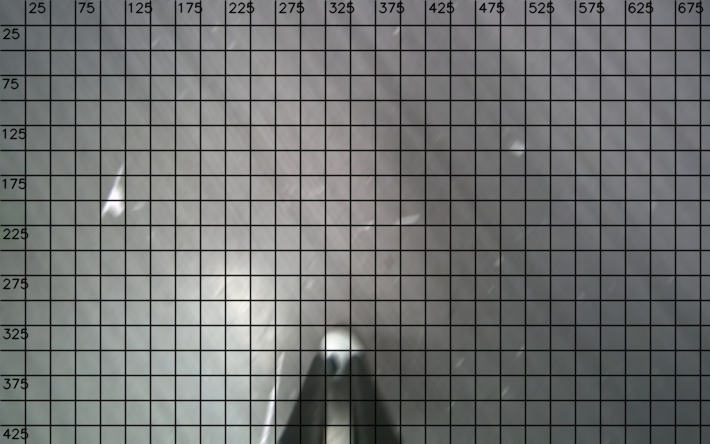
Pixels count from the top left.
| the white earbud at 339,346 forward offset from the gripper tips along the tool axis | 0.8 cm. |
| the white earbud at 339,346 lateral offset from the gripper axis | Right 0.1 cm. |
